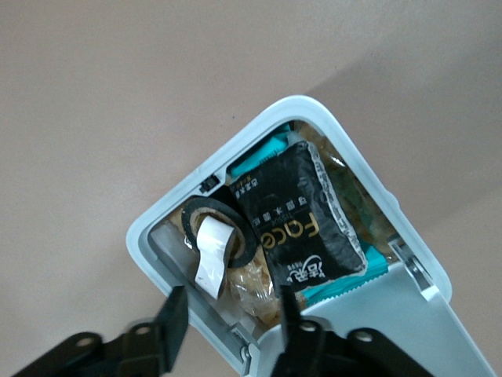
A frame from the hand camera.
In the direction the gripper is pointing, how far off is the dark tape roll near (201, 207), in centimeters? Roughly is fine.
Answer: 3 centimeters
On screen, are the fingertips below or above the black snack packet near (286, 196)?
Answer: below
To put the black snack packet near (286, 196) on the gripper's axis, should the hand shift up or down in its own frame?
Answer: up
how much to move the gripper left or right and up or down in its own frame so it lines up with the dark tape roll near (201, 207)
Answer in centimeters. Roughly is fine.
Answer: left: 2 centimeters / up: 5 centimeters
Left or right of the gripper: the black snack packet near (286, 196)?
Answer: right
